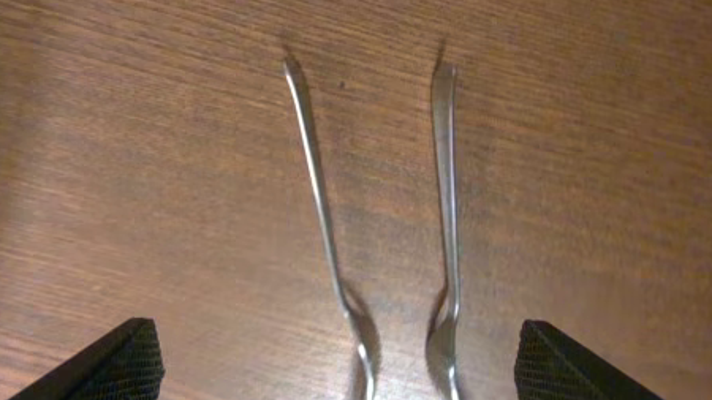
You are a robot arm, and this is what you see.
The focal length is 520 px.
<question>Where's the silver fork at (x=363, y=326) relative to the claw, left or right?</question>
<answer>Right</answer>
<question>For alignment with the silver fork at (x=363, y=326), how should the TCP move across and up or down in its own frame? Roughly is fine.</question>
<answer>Right by 0.01 meters, down by 0.11 meters</answer>
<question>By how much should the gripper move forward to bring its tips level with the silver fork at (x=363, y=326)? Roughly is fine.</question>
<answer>0.13 meters</answer>
